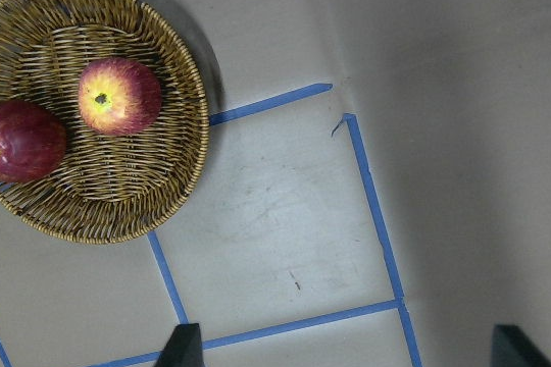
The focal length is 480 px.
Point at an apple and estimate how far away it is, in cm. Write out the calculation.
Location: (118, 96)
Edge pixels: (79, 96), (160, 96)
Size in pixels = 160 - 79 = 81 px
Actual size: about 6.9 cm
Depth = focal length * actual size / size in pixels = 480 * 6.9 / 81 = 40.9 cm
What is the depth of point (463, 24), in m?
0.426
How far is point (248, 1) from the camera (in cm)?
43.9
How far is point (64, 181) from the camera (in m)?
0.493
